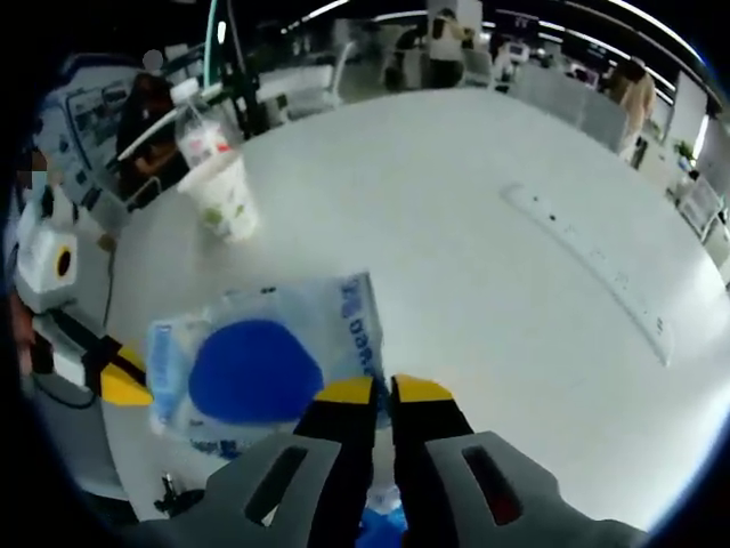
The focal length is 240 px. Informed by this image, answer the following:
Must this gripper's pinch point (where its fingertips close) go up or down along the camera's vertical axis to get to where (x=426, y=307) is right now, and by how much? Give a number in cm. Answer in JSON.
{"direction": "up", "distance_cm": 2.7}

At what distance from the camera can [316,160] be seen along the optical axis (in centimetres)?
31.4

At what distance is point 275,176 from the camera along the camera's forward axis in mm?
301

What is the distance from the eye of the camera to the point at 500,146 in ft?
1.055

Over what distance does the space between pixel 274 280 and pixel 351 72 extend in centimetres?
462.6

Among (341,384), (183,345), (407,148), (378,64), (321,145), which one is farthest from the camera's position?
(378,64)

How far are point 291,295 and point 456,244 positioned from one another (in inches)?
5.63

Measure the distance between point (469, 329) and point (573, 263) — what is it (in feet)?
0.457

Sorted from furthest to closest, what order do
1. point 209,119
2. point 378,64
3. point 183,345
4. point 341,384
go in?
point 378,64 > point 209,119 > point 183,345 > point 341,384

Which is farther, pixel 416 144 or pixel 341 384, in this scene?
pixel 416 144

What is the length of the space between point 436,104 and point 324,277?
51.5 centimetres

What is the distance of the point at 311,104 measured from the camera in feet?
4.181

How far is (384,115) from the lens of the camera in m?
0.414

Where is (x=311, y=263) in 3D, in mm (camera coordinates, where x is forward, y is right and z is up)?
(202, -56, 4)

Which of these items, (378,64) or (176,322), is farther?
(378,64)

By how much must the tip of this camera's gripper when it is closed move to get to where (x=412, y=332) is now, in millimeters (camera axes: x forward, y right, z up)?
(33, 13, 11)

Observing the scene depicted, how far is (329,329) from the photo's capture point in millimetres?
154

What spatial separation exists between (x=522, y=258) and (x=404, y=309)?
0.119 metres

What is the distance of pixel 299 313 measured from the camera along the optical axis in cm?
16.1

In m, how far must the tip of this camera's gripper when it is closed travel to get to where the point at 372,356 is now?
0.019

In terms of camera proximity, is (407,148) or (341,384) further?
(407,148)

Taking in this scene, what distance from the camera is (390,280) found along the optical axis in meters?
0.187

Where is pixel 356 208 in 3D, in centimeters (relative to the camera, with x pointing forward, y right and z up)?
(24.1, -2.1, 6.1)

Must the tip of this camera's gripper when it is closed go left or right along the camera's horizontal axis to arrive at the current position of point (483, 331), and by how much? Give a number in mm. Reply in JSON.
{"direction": "right", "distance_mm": 64}

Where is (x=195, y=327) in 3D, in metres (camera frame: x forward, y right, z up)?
(0.157, -0.152, -0.050)

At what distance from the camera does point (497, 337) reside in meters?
0.151

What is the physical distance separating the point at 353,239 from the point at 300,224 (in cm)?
6.1
